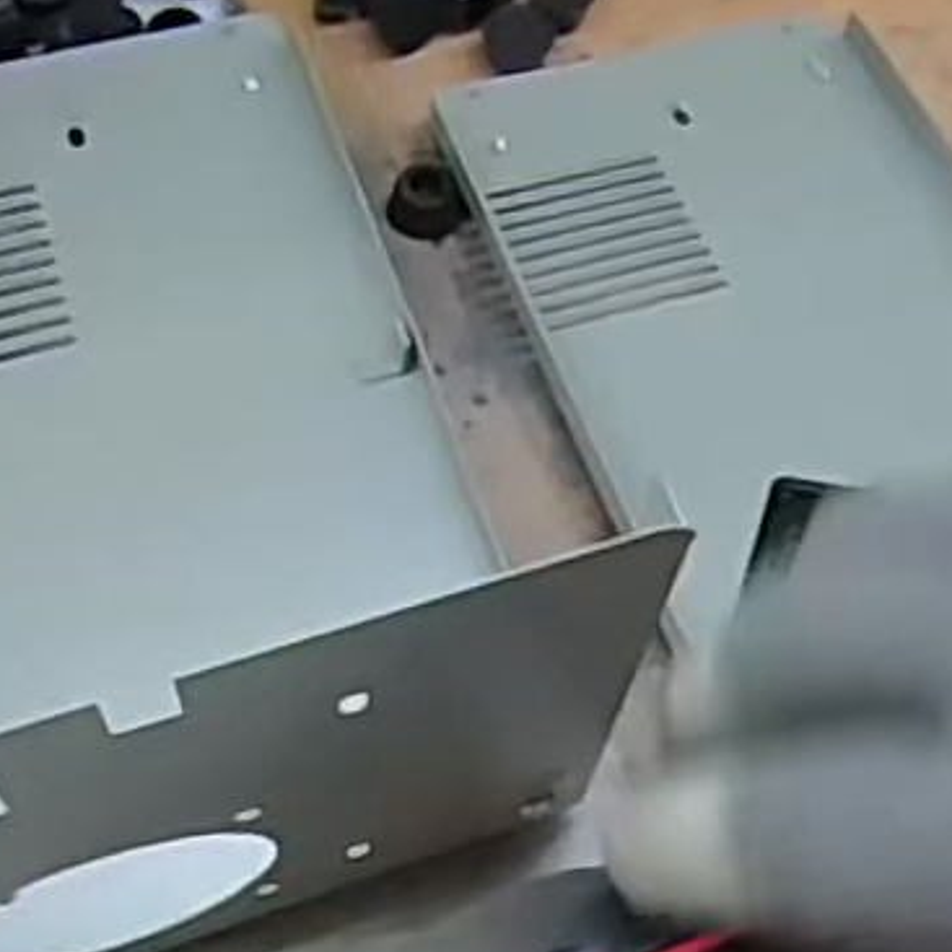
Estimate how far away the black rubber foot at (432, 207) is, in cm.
50.4
